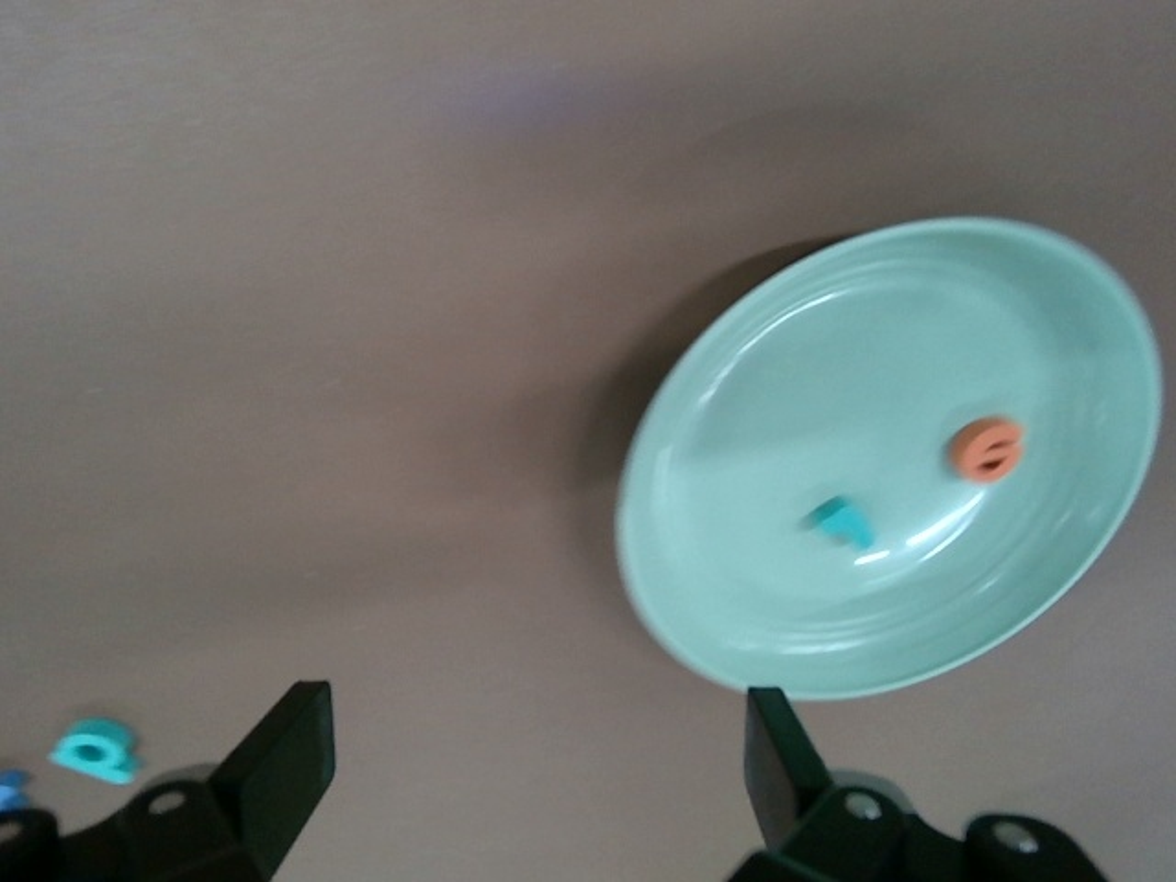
| the green plate at [770, 405] depth estimate | 25.7 centimeters |
| the green plate at [770, 405]_width | 19.6 centimeters |
